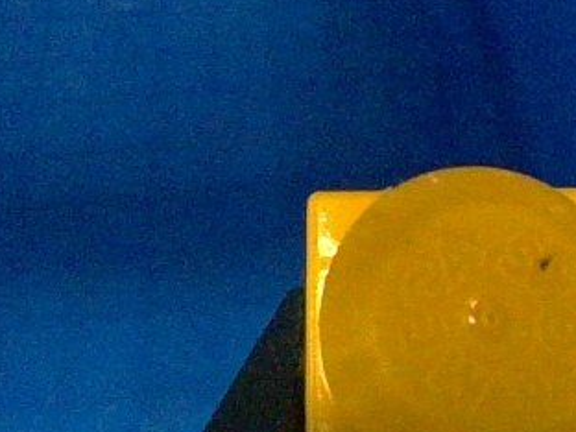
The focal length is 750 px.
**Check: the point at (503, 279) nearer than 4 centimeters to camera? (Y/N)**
N

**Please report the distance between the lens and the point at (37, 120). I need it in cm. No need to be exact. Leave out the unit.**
40

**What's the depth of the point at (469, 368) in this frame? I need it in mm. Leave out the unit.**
62

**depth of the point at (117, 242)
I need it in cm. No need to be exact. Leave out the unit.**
36

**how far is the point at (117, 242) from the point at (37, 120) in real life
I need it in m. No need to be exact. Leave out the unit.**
0.09

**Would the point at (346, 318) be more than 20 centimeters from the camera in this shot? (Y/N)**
N

